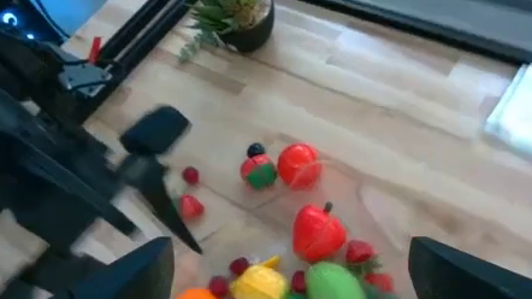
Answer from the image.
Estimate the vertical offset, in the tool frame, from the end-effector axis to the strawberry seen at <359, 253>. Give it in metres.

0.153 m down

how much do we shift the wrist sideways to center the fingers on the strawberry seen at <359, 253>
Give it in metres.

0.087 m right

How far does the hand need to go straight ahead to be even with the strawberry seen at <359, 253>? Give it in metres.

0.265 m

